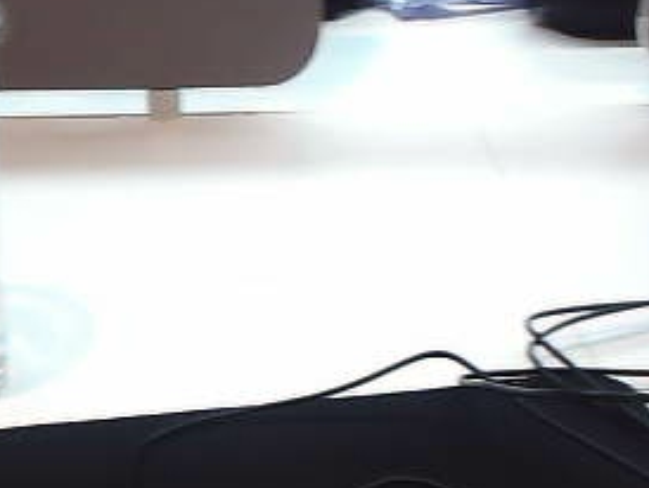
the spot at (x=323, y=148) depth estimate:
67 centimeters.
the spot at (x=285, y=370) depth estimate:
43 centimeters.
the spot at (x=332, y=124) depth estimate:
71 centimeters.
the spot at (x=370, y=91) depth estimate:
77 centimeters.
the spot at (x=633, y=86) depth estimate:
78 centimeters.
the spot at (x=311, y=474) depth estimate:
36 centimeters.
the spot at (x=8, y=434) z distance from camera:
38 centimeters.
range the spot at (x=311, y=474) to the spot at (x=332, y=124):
38 centimeters.
